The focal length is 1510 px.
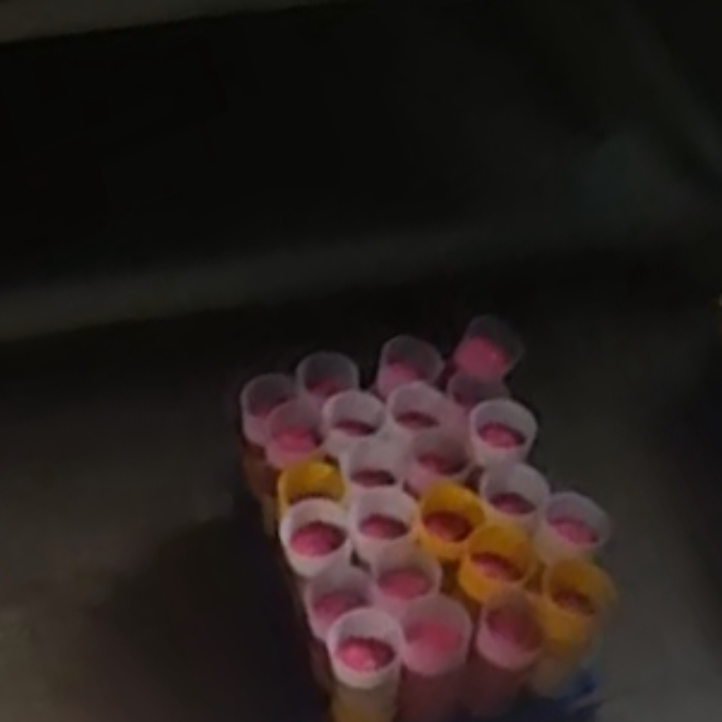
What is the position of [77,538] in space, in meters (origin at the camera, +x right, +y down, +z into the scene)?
(-0.299, 0.187, 1.598)

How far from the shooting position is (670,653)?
1.52 metres

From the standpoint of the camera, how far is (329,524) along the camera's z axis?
4.453ft

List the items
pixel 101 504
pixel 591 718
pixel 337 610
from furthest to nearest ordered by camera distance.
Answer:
pixel 101 504 → pixel 591 718 → pixel 337 610

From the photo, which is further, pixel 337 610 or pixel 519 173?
pixel 519 173

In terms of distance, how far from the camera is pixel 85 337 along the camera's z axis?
5.578 ft

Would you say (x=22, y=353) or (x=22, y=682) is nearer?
(x=22, y=682)

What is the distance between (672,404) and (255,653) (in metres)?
0.52

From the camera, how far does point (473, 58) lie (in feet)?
5.11

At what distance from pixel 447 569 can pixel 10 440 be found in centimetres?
59.7

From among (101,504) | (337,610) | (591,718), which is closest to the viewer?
(337,610)

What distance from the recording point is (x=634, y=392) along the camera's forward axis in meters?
1.66

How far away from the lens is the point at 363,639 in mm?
1267

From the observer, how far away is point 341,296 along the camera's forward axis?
68.16 inches

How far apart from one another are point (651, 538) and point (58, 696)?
0.62 metres

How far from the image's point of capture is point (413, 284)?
5.686ft

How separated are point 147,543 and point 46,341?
0.27 meters

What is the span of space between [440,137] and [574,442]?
0.36 metres

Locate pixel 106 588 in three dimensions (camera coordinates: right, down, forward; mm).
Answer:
(-264, 237, 1576)

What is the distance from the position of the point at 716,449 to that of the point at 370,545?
439 mm

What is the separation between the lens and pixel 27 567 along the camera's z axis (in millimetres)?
1577

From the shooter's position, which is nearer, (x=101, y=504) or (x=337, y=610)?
(x=337, y=610)

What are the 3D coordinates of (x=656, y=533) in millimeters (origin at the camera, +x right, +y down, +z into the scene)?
(304, 177, 1580)
